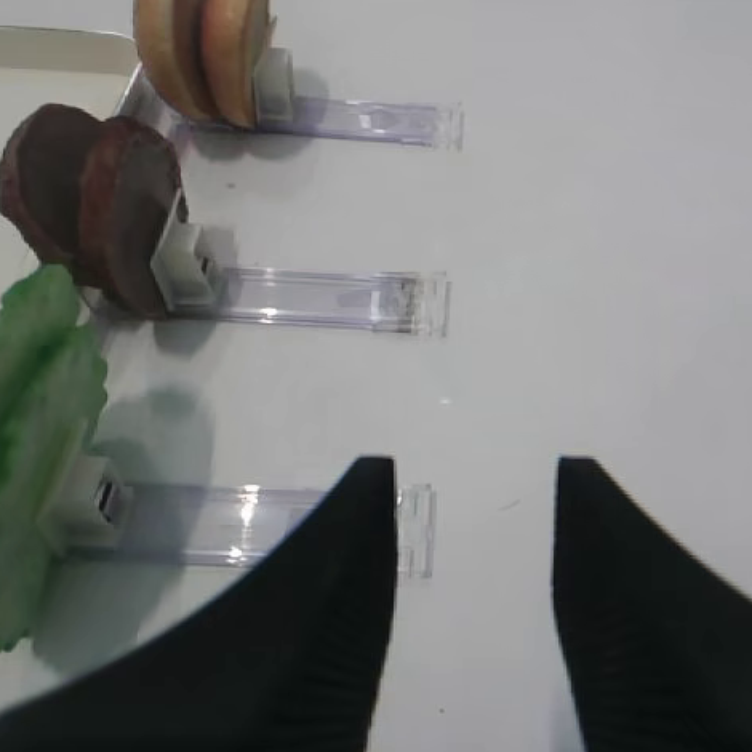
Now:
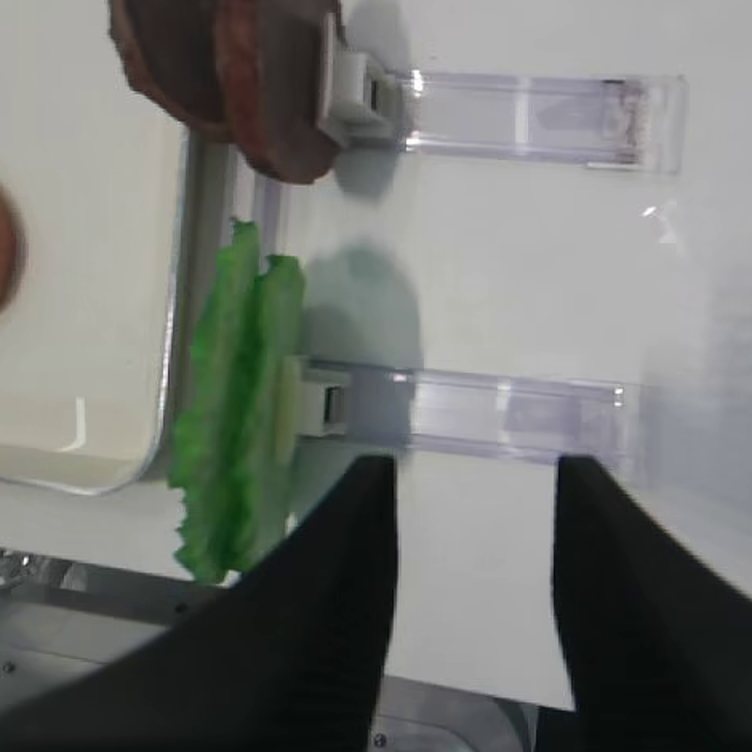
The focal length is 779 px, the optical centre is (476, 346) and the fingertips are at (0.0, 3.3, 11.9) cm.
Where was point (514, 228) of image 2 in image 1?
[311, 374]
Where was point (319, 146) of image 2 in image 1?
[148, 282]
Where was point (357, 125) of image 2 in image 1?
[184, 292]
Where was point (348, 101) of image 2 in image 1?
[180, 249]
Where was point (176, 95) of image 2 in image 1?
[36, 216]
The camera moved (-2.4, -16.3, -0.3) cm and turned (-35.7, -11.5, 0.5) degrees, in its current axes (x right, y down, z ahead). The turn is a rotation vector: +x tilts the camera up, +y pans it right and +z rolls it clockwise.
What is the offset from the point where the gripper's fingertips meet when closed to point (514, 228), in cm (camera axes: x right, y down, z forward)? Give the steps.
Match in image 1: (311, 374)
Lens distortion: small
With the camera's turn undone = (311, 374) rotated by (35.7, 11.5, -0.5) degrees = (457, -167)
Parallax in y = -167 − 228 = -395 px
Pixels from centre = -167 − 346 = -513 px
Depth = (focal length × move down − pixels from centre × move ahead) / parallax = (779 × (-16.3) − (-513) × (-0.3)) / (-395) = (-12697.7 − 153.9) / (-395) = -12851.6 / (-395) = 32.5 cm
Right of the camera = (x − centre x) × depth / focal length = (514 − 476) × 32.5 / 779 = 1.6 cm
Down from the camera = (y − centre y) × depth / focal length = (228 − 346) × 32.5 / 779 = -4.9 cm
From the fingertips = (right, down, depth) − fingertips = (1.6, -4.9, 32.5) − (0.0, 3.3, 11.9) = (1.6, -8.2, 20.6) cm
Is that point where the fingertips would close? no
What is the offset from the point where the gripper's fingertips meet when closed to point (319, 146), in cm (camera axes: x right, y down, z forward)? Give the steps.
Match in image 1: (148, 282)
Lens distortion: small
With the camera's turn undone = (148, 282) rotated by (35.7, 11.5, -0.5) degrees = (255, -285)
Parallax in y = -285 − 146 = -431 px
Pixels from centre = -285 − 346 = -631 px
Depth = (focal length × move down − pixels from centre × move ahead) / parallax = (779 × (-16.3) − (-631) × (-0.3)) / (-431) = (-12697.7 − 189.3) / (-431) = -12887 / (-431) = 29.9 cm
Right of the camera = (x − centre x) × depth / focal length = (319 − 476) × 29.9 / 779 = -6.0 cm
Down from the camera = (y − centre y) × depth / focal length = (146 − 346) × 29.9 / 779 = -7.7 cm
From the fingertips = (right, down, depth) − fingertips = (-6.0, -7.7, 29.9) − (0.0, 3.3, 11.9) = (-6.0, -11.0, 18.0) cm
Is that point where the fingertips would close? no
